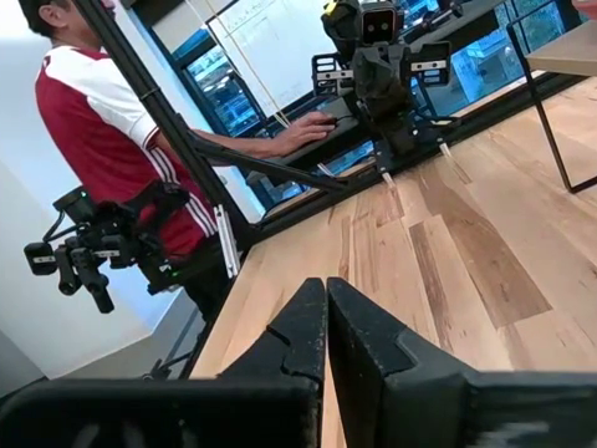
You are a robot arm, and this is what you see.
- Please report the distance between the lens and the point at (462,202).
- 52.1 centimeters
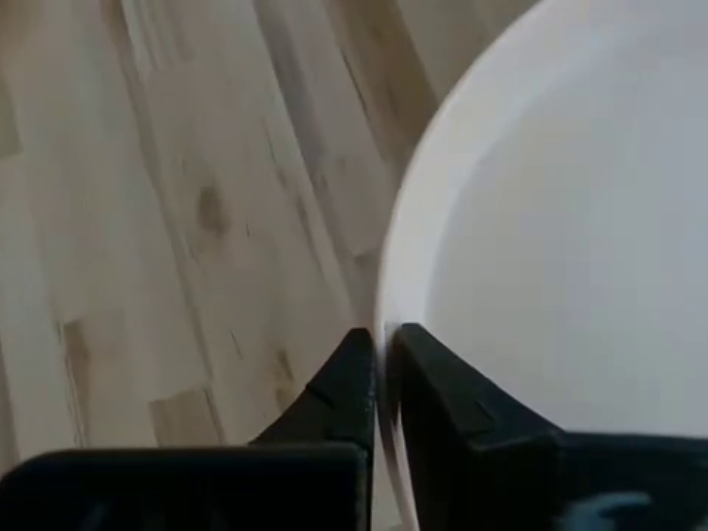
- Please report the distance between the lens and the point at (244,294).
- 28.1 centimeters
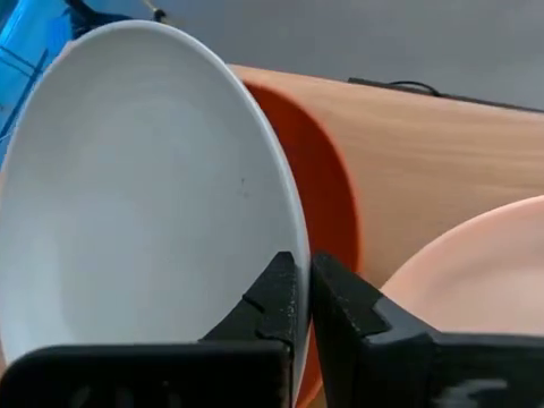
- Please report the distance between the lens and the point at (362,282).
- 8.3 centimeters
